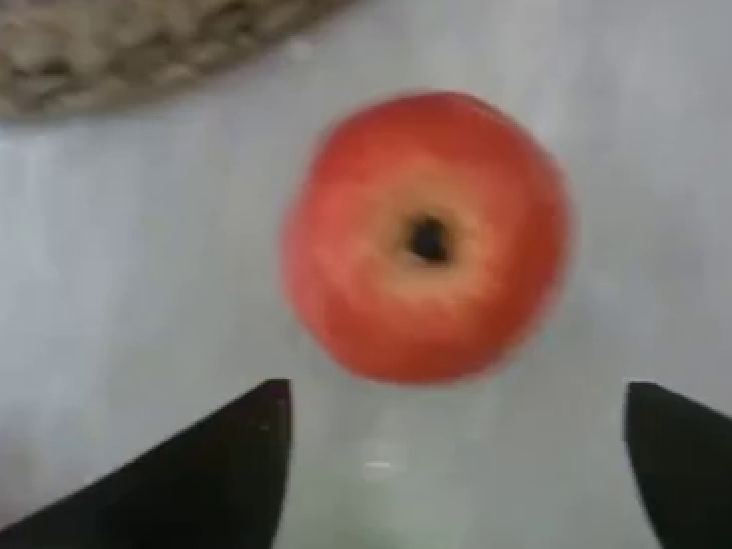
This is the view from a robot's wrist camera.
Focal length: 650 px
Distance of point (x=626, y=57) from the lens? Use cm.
Maybe 19.3 cm.
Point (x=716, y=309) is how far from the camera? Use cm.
Maybe 19.8 cm.
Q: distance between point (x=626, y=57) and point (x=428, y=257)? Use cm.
Close to 10.7 cm.
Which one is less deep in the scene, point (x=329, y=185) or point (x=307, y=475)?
The closer one is point (x=329, y=185).
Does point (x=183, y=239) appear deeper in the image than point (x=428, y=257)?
yes
